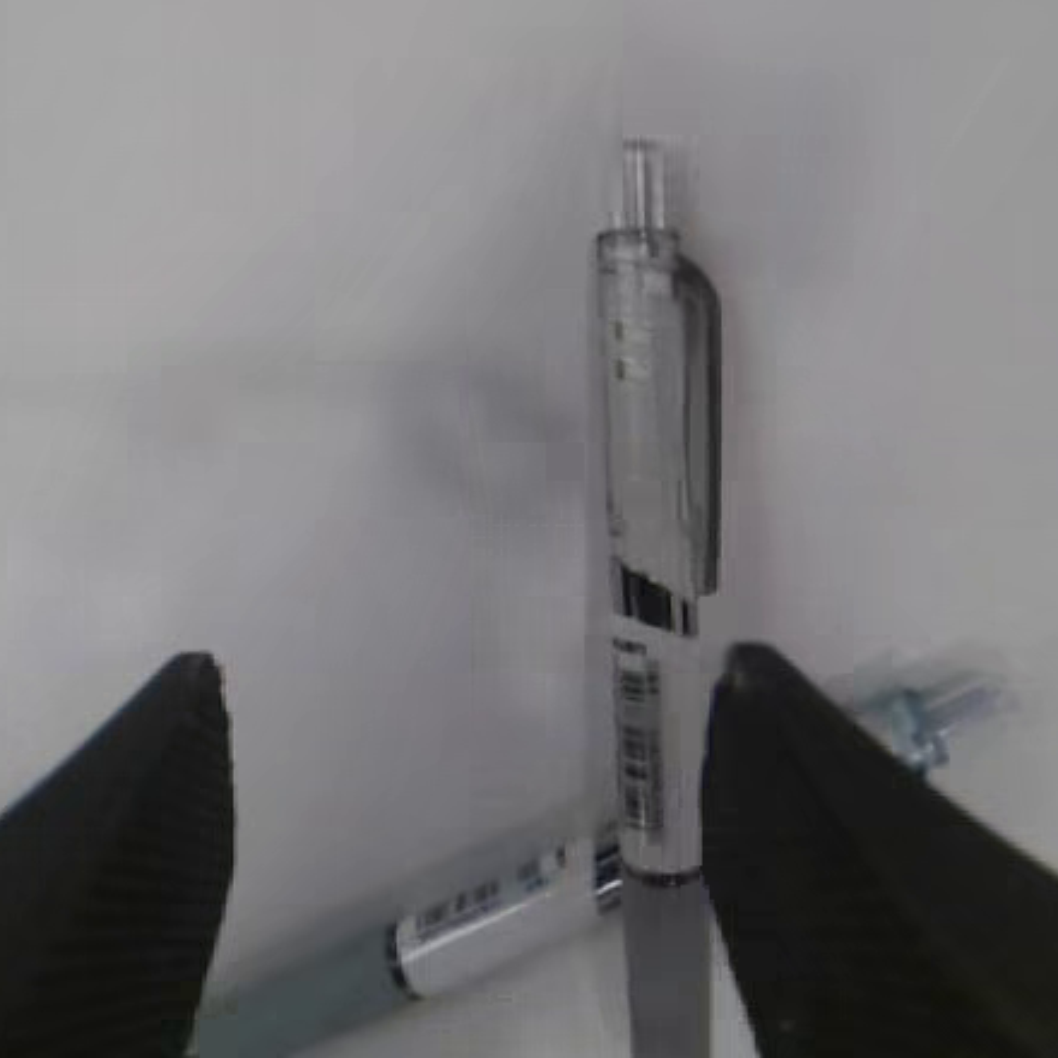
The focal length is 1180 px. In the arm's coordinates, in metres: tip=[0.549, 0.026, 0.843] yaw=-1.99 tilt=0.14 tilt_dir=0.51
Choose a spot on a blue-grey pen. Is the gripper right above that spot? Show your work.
Blue-grey pen: at (657, 306)
Going straight down, the gripper lands at: (494, 498)
Offset right in the image ~ 0.021 m
Offset up in the image ~ 0.030 m
Image right, in the arm's axes = (cos(yaw), sin(yaw)) = (cos(-1.99), sin(-1.99)) = (-0.407, -0.913)
Image up, in the arm's axes = (-sin(yaw), cos(yaw)) = (0.913, -0.407)
Move = offset right * image right + offset up * image up = 0.021 * (-0.407, -0.913) + 0.030 * (0.913, -0.407) = (0.019, -0.031) m
Target = tip + move = (0.549, 0.026) + (0.019, -0.031) = (0.568, -0.005) m
Distance to move = sqrt(0.019**2 + (-0.031)**2) = 0.036 m
Lined up (within 0.02 m)? 0.036 >= 0.02, so no
